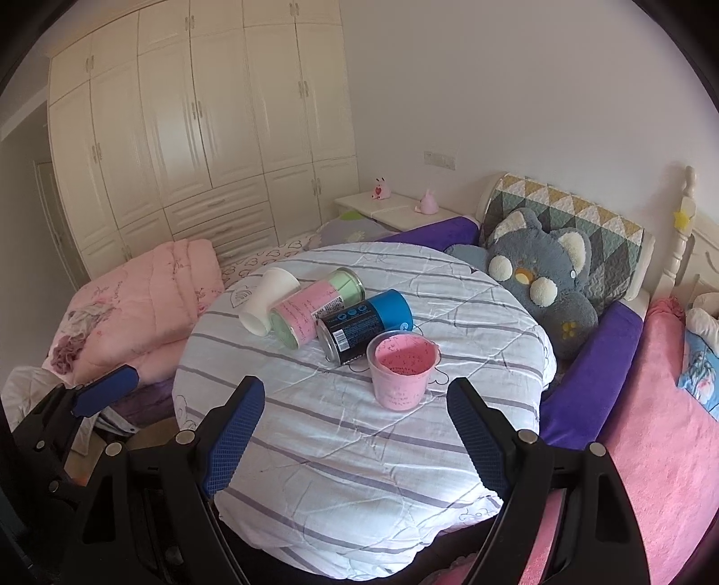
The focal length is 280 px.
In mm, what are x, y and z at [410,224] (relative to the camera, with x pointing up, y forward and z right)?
(439, 1379, 296)

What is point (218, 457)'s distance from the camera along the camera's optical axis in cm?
7.0

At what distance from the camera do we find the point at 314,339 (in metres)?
0.399

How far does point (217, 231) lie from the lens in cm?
186.6

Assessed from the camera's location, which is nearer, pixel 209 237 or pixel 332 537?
pixel 332 537

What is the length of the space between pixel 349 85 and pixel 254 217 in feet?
4.505

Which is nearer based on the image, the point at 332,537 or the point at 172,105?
the point at 332,537

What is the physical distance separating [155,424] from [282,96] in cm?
215.4

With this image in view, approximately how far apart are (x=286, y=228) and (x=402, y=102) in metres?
1.335

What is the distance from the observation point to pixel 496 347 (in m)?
0.343

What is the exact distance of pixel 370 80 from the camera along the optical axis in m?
1.541

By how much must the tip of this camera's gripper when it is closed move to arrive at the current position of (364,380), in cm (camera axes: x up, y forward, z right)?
(-5.0, 20.1, 1.1)

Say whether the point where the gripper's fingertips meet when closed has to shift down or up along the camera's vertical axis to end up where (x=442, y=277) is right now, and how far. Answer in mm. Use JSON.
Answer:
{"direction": "up", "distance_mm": 94}

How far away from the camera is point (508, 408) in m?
0.268

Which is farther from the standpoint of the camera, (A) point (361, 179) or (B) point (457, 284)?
(A) point (361, 179)

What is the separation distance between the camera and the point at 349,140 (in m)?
2.024

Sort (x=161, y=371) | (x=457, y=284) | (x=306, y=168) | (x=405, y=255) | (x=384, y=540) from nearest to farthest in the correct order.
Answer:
1. (x=384, y=540)
2. (x=457, y=284)
3. (x=405, y=255)
4. (x=161, y=371)
5. (x=306, y=168)

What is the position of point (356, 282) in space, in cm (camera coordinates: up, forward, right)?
(4.0, 41.5, 0.3)

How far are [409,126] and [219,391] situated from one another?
1802 millimetres

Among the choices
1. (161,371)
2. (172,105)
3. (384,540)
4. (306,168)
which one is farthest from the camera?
(306,168)

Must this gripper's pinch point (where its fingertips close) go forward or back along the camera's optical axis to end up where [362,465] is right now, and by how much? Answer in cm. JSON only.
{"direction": "forward", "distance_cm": 11.1}

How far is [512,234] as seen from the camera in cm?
85.9

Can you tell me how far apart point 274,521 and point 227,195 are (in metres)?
2.087

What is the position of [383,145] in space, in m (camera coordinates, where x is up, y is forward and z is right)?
(1.193, 1.767, 0.219)

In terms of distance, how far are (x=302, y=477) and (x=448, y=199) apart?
1599 mm

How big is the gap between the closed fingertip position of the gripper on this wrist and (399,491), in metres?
0.163

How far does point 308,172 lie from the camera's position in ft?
6.609
